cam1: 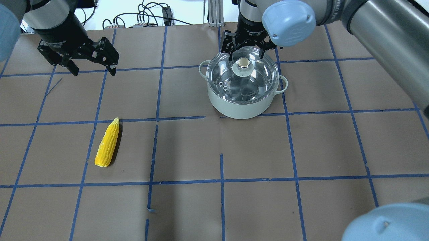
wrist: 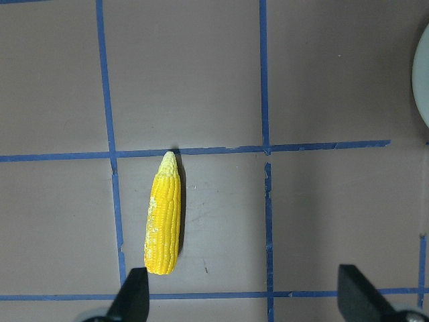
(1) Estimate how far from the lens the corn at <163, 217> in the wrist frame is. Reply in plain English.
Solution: Looks like 17.7 inches.
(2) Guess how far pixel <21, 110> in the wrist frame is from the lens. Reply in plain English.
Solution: 18.9 inches.
